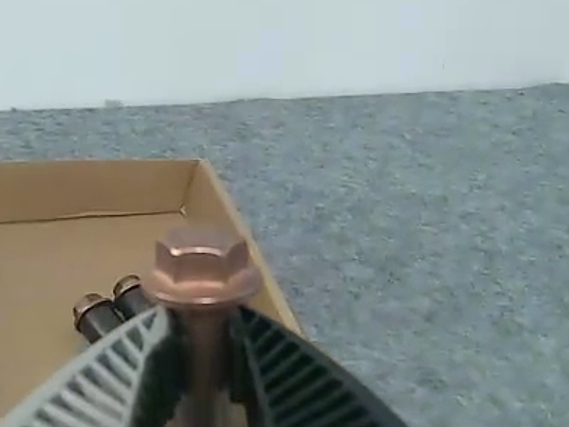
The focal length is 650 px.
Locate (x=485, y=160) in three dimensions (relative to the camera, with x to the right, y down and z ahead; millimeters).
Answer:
(161, -42, 534)

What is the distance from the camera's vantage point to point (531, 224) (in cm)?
47.2

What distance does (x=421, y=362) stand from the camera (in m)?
0.337

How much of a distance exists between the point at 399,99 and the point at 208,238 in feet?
1.645

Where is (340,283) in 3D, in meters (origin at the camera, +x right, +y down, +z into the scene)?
(0.032, 0.040, 0.372)

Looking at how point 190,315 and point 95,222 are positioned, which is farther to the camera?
point 95,222

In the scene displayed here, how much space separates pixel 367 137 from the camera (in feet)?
1.713

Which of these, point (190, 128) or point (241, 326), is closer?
point (241, 326)

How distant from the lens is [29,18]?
1.312ft

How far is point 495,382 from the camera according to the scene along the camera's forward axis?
339mm

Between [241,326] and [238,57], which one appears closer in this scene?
[241,326]

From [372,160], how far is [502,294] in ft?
0.475

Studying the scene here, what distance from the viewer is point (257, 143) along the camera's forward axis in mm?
474

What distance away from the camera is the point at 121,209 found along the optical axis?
366mm

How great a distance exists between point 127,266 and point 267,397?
0.835ft

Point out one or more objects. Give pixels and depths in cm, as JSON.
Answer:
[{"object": "bolt", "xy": [199, 275], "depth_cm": 11.3}]

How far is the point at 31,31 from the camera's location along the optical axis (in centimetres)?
40.6

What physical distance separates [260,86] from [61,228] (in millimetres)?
231
